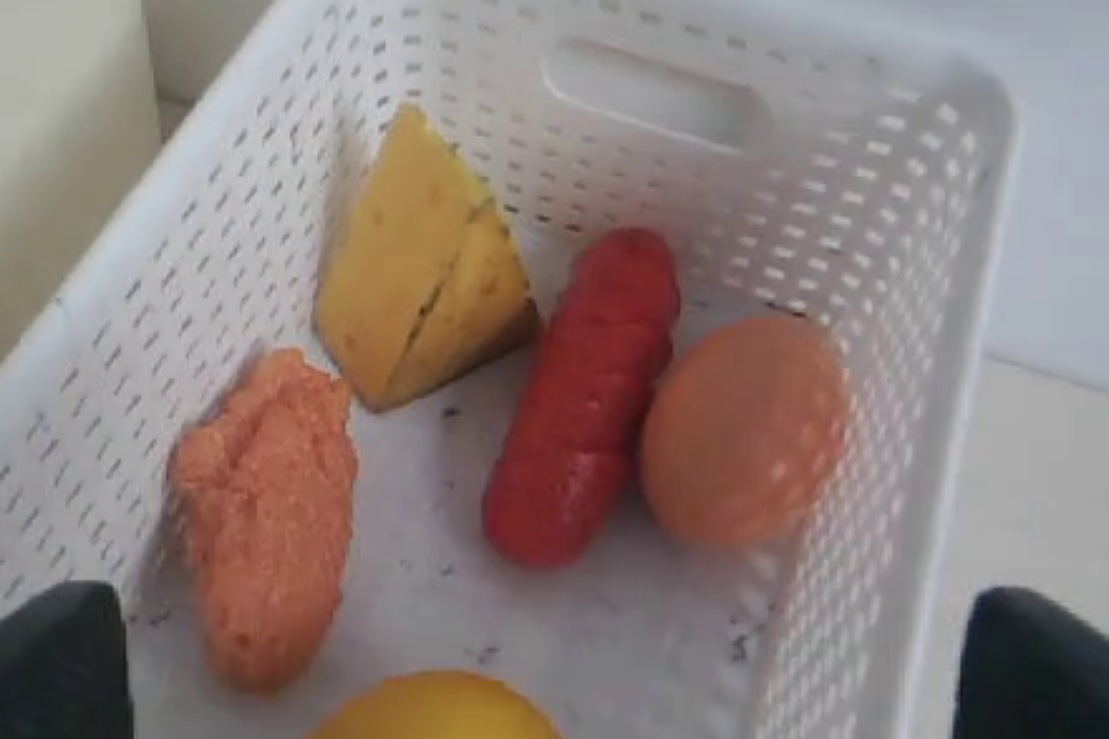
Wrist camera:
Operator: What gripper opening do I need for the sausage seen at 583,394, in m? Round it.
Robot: 0.03 metres
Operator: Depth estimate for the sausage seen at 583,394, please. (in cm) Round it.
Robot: 27 centimetres
